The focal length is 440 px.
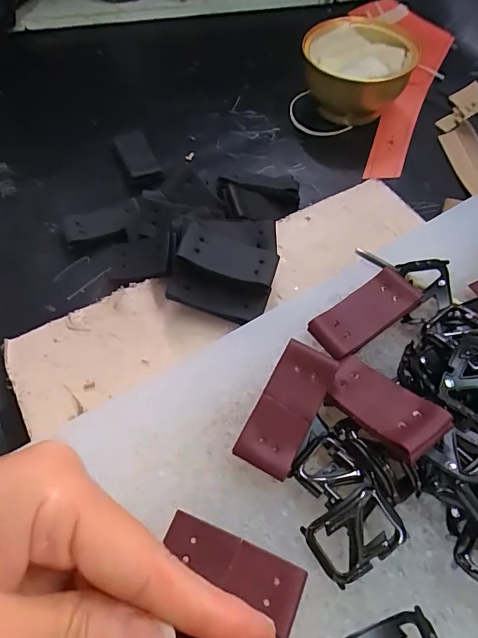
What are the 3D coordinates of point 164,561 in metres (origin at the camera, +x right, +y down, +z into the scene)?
(-0.020, 0.066, 0.120)

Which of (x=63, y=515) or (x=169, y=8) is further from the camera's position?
(x=169, y=8)

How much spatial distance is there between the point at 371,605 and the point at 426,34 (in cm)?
56.8

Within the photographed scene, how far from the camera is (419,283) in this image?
265 mm

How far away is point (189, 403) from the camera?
0.757 ft

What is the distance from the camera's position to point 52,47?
0.528 meters

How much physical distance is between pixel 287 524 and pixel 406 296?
13.8 cm

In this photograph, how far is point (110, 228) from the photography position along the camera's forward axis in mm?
346

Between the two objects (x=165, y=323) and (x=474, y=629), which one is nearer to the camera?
(x=474, y=629)

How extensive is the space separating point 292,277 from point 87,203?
7.27 inches

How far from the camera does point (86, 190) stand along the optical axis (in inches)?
14.69

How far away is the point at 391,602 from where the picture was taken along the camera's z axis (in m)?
0.184

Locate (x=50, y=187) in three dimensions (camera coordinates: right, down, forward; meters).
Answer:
(-0.161, -0.112, 0.377)

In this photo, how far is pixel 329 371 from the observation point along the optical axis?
0.709 ft

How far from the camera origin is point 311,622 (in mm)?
180

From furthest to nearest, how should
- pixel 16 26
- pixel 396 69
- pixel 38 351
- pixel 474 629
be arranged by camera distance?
pixel 16 26 → pixel 396 69 → pixel 38 351 → pixel 474 629

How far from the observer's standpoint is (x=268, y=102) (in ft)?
1.461

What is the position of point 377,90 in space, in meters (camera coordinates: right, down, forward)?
(0.122, -0.200, 0.386)

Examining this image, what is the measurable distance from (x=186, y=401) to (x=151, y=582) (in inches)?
4.65

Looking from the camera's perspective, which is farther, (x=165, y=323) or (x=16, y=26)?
(x=16, y=26)

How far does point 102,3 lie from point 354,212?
423 mm

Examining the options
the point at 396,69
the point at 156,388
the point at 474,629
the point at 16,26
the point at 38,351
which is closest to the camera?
the point at 474,629

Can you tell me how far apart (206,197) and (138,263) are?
0.221 ft
